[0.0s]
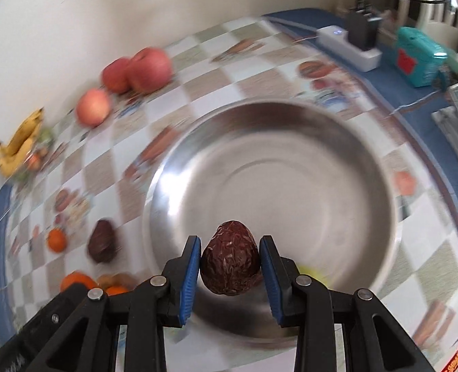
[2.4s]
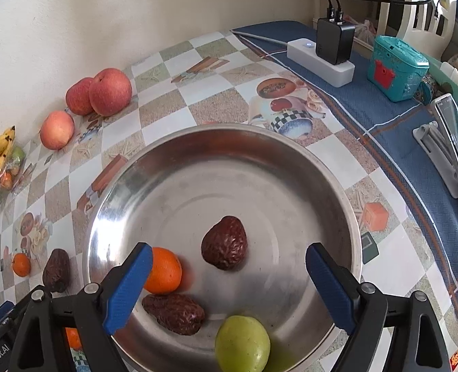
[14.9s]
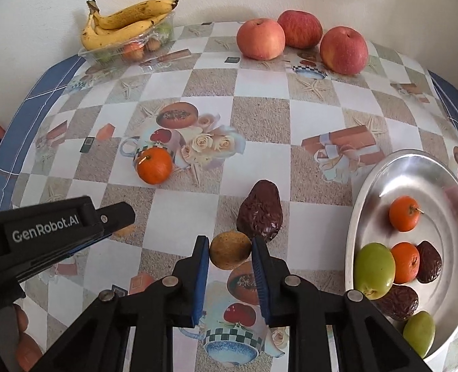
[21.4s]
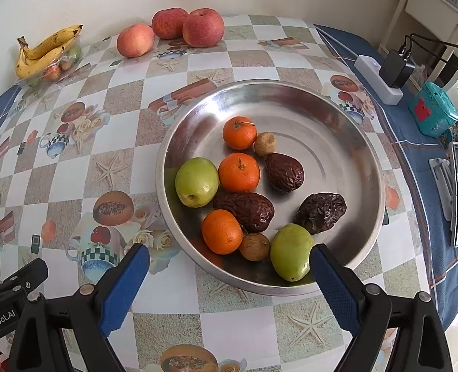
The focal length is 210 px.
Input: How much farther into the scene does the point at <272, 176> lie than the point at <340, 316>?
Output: 12.6cm
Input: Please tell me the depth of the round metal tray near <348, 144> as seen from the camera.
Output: 21.7cm
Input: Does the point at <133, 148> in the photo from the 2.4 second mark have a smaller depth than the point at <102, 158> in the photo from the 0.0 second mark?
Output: yep
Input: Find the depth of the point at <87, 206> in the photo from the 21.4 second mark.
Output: 20.0cm
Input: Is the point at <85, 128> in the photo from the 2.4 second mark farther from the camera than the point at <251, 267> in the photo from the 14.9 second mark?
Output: yep
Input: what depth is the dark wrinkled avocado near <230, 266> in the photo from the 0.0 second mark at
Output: 10.5cm
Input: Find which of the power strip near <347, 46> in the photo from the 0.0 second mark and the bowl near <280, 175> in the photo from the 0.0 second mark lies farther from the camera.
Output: the power strip
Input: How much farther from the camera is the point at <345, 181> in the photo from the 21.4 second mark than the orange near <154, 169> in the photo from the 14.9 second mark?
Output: 2.8cm
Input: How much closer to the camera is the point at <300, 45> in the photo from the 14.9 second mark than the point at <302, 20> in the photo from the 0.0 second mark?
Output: 6.2cm
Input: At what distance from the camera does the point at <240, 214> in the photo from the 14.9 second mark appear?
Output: 16.1cm
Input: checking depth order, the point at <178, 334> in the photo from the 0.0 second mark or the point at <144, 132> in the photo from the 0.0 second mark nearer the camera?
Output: the point at <178, 334> in the photo from the 0.0 second mark
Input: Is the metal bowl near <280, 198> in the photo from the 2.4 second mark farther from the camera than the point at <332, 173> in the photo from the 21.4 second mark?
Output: nope
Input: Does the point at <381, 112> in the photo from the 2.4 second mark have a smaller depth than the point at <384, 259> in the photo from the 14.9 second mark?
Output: nope
